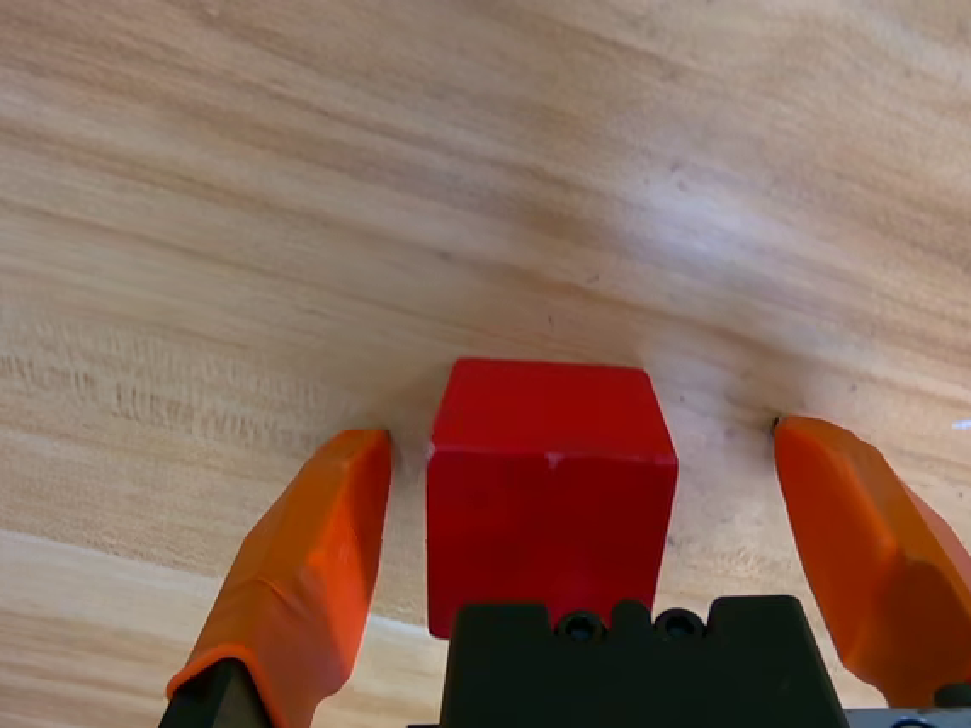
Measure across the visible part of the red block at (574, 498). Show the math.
Actual span ~ 3.9 cm
Edges: (427, 498), (672, 498)
Apparent span = 672 - 427 = 245 px
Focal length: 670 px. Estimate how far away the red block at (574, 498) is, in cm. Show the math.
Distance from the camera = focal length * actual span / apparent span = 670 * 3.9 / 245 = 10.7 cm
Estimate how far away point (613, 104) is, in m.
0.120
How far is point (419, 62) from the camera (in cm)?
11.6
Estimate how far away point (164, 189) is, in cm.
12.5
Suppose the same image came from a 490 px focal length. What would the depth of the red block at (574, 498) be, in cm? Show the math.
Distance from the camera = focal length * actual span / apparent span = 490 * 3.9 / 245 = 7.8 cm
